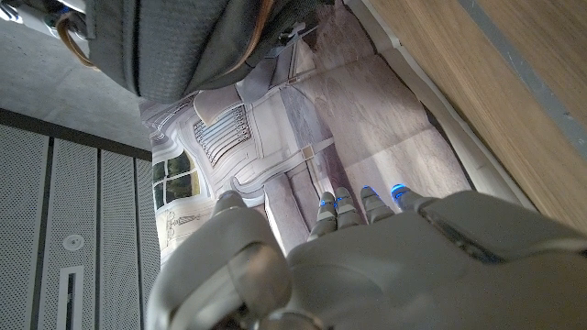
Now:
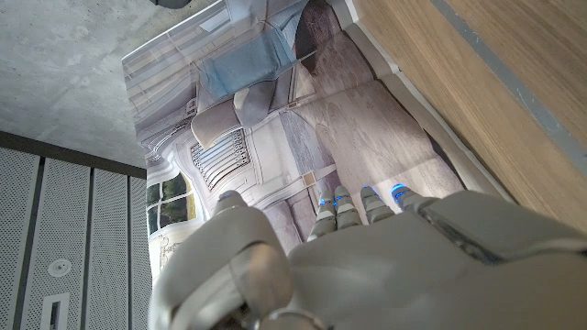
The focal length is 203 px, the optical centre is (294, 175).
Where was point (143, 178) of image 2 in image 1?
[148, 159]
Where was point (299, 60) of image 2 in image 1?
[300, 36]
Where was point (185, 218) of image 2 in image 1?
[190, 194]
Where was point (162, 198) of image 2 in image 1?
[167, 175]
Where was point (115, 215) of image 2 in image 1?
[122, 193]
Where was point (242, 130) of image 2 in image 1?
[243, 106]
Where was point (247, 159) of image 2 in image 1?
[248, 134]
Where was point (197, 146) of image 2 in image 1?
[200, 123]
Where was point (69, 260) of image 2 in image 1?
[81, 236]
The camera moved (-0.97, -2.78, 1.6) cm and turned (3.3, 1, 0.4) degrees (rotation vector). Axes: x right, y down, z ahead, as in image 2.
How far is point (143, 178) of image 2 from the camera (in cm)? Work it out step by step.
In image 1: (148, 159)
Lens distortion: small
Without the rotation = (148, 159) rotated by (-3.3, -1, -0.4) degrees = (143, 172)
Disparity in y = 172 − 178 = -6 px, too small to triangulate
Depth ≈ 138.3 cm
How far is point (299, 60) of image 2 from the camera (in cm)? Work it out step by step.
In image 1: (300, 36)
Lens distortion: small, but non-square pixels can throw off triangulation
Depth ≈ 61.0 cm
